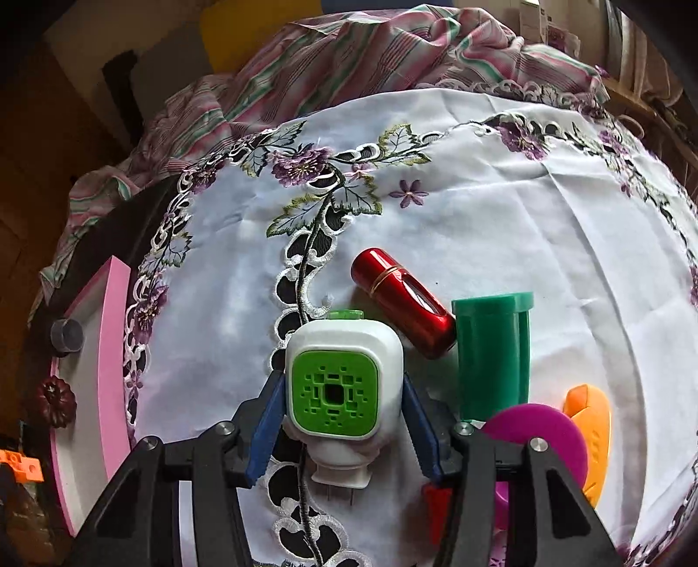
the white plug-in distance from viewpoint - 3.9 in
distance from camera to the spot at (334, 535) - 4.1 in
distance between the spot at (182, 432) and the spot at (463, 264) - 8.7 in
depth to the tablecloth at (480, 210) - 6.8 in
